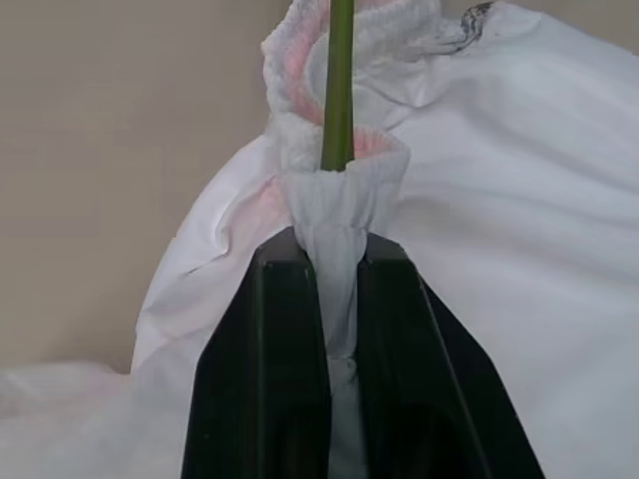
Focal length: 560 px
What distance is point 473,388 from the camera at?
about 66 mm
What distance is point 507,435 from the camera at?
about 63 mm
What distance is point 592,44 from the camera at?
about 225 mm
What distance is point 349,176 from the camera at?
about 82 mm
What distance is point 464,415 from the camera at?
about 63 mm
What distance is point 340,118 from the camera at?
about 92 mm
